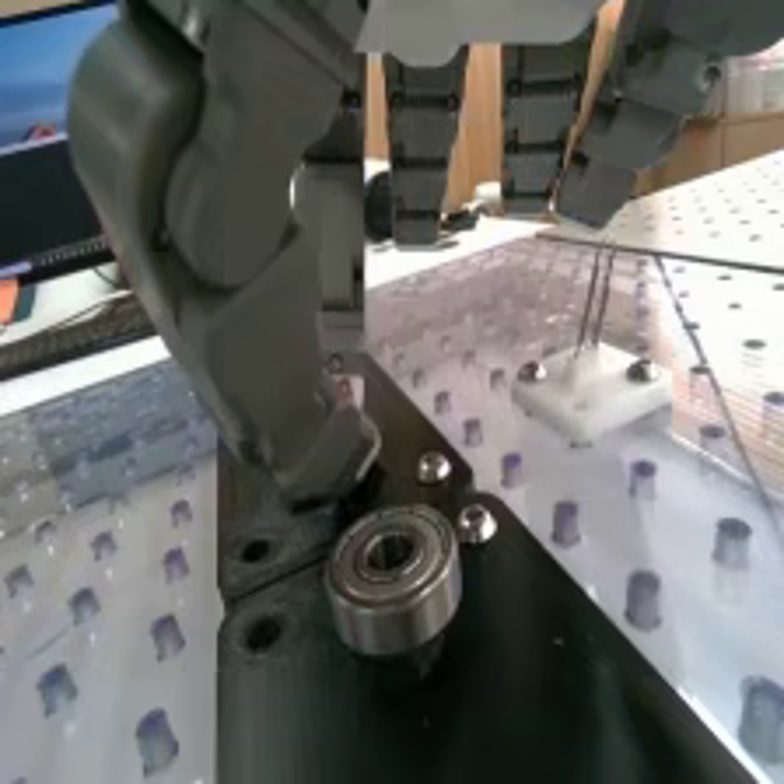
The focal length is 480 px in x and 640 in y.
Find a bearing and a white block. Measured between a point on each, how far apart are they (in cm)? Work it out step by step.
Bearing: at (397, 582), depth ≈ 8.0 cm
White block: at (593, 393), depth ≈ 15.3 cm
Offset in the image plane ≈ 6.7 cm
Depth offset = 15.3 - 8.0 = 7.3 cm
Straight-line distance = √(offset in the image plane² + depth offset²) = √(6.7² + 7.3²) = 9.9 cm
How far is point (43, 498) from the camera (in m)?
0.198
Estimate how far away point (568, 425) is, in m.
0.147
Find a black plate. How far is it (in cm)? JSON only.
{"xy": [523, 701], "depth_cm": 7.6}
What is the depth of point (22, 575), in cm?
15.5
